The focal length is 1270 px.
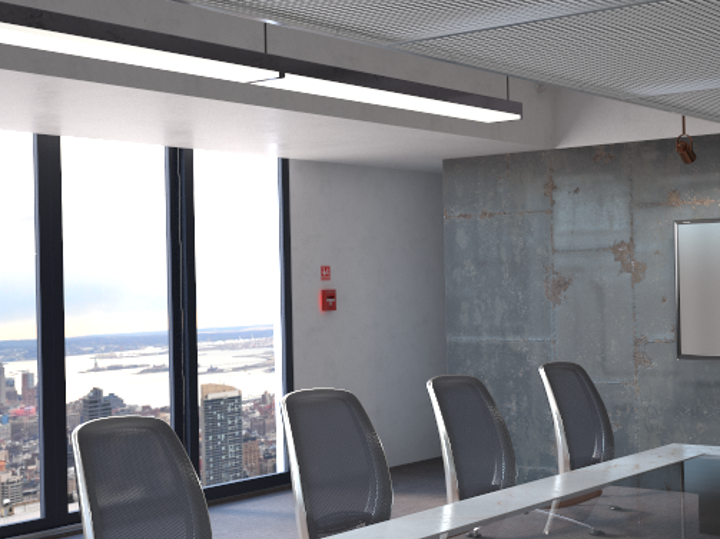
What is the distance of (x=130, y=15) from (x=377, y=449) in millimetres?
2548

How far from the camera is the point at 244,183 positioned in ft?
31.2

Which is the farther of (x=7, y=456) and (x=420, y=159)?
(x=420, y=159)

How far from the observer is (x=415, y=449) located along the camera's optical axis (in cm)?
1114

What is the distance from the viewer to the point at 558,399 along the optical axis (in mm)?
6017

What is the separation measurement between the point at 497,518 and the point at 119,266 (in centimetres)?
477

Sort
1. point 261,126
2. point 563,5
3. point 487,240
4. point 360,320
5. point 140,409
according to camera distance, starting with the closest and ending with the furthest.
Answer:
point 563,5 < point 261,126 < point 140,409 < point 487,240 < point 360,320

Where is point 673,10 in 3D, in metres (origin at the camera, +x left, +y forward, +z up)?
(-0.88, 3.56, 0.72)

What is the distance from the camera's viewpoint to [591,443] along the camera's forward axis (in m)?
6.14

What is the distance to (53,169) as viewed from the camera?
8.15m

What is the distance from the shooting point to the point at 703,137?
8.73 metres

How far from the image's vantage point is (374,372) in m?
10.7

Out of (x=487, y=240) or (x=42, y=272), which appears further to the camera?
(x=487, y=240)

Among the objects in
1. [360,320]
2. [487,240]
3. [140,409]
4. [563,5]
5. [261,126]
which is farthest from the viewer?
[360,320]

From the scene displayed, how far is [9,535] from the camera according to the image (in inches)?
307

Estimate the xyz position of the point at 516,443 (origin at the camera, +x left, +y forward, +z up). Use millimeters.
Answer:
(-1182, 9635, -1324)

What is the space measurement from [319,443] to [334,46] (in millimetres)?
3265

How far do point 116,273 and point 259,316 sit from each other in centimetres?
141

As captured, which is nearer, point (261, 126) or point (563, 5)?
point (563, 5)

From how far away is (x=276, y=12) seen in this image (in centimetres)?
345

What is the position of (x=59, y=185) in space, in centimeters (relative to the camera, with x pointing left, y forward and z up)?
(194, 818, 55)

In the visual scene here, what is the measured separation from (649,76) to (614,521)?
163 cm

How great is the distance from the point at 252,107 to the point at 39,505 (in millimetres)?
2996
